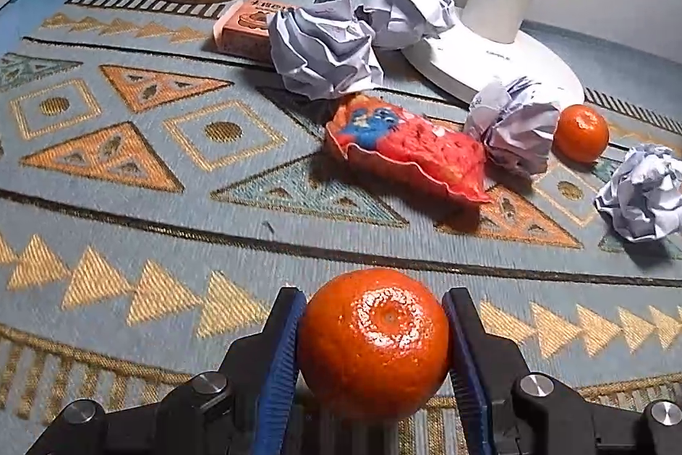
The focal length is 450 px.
Q1. If a divider is placed between the red packet at [381, 138] and the white desk lamp, on which side of it in the image does the red packet at [381, 138] end up, left or right?
A1. left

Q2. Which would a tape measure from the camera show a bigger reading for, the white desk lamp or the red packet at [381, 138]?
A2. the white desk lamp

Q3. If the white desk lamp were perfectly sharp in this shot, would any blur on the red packet at [381, 138] come from it being in front of the focus or behind the focus?
A3. in front of the focus

Q4. Would moving the white desk lamp rightward in the camera view bring it horizontally closer to the red packet at [381, 138]?
A4. no

Q5. Zoomed in at the bottom of this image and scrolling up, which of the white desk lamp or the red packet at [381, 138] comes into view first?
A5. the red packet

